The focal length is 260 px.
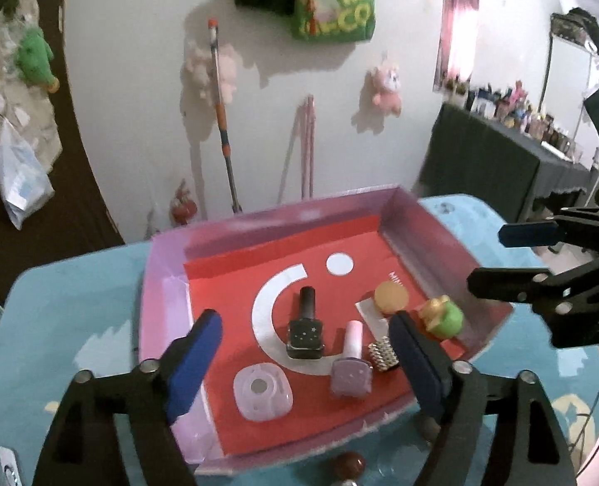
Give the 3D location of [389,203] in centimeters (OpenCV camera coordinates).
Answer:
(12.3, -5.4, 33.6)

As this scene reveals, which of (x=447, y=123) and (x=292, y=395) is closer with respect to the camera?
(x=292, y=395)

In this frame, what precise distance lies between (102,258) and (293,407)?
0.344 m

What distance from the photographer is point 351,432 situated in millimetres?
147

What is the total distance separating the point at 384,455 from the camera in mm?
152

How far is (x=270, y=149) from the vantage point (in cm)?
113.4

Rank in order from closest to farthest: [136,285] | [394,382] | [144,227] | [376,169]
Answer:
[394,382] → [136,285] → [144,227] → [376,169]

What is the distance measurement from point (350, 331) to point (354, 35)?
3.333 feet

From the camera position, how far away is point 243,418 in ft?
0.584

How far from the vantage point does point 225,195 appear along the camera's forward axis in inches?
48.69

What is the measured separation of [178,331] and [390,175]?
143.6 centimetres

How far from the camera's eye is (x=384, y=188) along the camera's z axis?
32.0cm

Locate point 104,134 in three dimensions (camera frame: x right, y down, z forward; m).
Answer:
(-0.877, -0.487, 0.829)

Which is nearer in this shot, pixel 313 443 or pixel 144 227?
pixel 313 443

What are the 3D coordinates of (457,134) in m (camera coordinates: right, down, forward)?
(0.830, -0.578, 1.081)

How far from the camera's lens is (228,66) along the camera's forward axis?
0.769 m

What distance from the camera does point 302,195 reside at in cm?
134.2

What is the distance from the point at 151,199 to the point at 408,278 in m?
1.238

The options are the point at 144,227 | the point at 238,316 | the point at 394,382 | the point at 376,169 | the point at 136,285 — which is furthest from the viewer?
the point at 376,169

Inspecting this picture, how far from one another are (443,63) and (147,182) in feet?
5.390

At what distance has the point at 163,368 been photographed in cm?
6.9

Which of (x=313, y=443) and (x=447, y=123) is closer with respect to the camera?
(x=313, y=443)

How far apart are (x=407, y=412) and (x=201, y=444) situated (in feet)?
0.600
